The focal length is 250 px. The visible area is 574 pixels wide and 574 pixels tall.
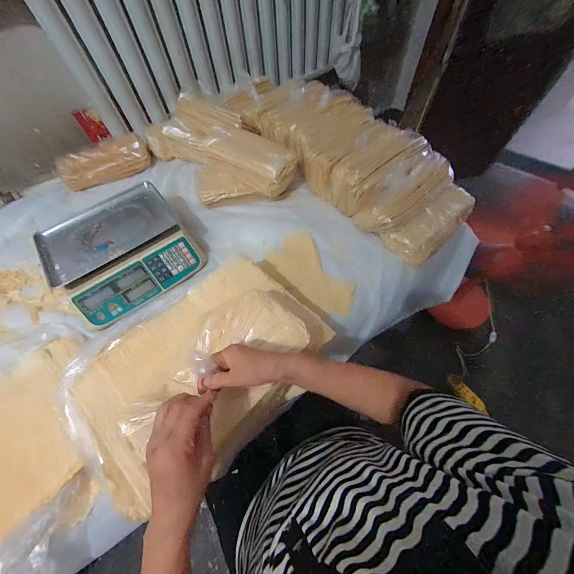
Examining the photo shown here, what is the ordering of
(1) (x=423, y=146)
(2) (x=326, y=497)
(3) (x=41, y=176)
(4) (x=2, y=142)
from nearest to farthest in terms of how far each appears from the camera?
(2) (x=326, y=497)
(1) (x=423, y=146)
(4) (x=2, y=142)
(3) (x=41, y=176)

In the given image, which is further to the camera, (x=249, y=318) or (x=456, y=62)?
(x=456, y=62)

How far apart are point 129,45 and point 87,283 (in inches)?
34.04

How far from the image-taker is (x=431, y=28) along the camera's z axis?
5.393 ft

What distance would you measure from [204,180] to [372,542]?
3.030ft

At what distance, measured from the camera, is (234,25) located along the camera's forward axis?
0.984 metres

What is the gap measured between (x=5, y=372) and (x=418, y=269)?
105.4 centimetres

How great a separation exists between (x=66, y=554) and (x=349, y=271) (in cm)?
79.9

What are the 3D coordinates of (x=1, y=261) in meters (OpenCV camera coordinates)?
(-0.852, -0.076, 0.735)

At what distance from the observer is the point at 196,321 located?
523mm

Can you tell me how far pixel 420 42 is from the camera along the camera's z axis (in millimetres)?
1592

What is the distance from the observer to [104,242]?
648 millimetres

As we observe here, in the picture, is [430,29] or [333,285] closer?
[333,285]

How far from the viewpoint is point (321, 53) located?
1.271 m

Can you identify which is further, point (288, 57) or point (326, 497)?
point (288, 57)

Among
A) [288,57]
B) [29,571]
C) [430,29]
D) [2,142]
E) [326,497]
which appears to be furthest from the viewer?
[430,29]

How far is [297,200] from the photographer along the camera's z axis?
2.715ft

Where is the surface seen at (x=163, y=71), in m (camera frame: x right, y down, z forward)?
(-0.471, -0.819, 0.937)

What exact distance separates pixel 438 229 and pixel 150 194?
2.727 feet

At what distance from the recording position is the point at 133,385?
18.15 inches

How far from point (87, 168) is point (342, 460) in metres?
1.183

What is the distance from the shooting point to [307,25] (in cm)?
116.2

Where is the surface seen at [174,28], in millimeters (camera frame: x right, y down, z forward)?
(-400, -918, 876)
